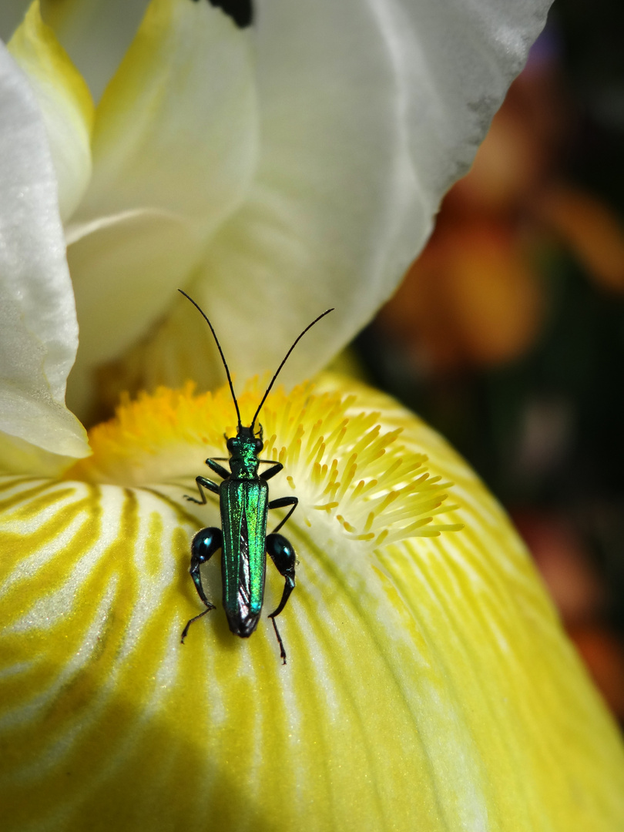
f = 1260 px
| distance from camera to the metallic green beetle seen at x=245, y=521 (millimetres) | 55 |
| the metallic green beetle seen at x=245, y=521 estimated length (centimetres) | 1.4 |
